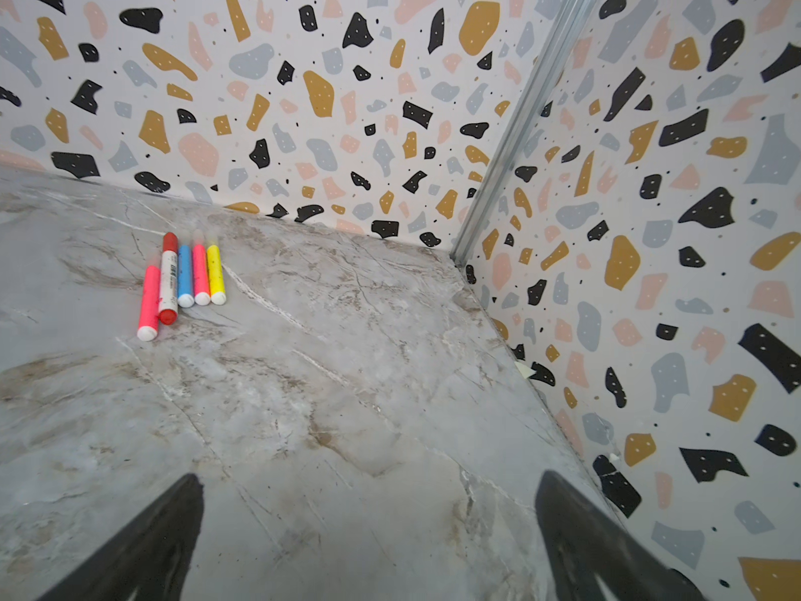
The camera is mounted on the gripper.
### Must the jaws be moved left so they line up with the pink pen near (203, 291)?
Yes

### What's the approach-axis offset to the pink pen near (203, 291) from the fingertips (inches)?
The pink pen near (203, 291) is 10.5 in ahead.

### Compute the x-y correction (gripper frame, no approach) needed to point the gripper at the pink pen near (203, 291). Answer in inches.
It's 6.9 in left and 2.8 in down in the gripper's frame.

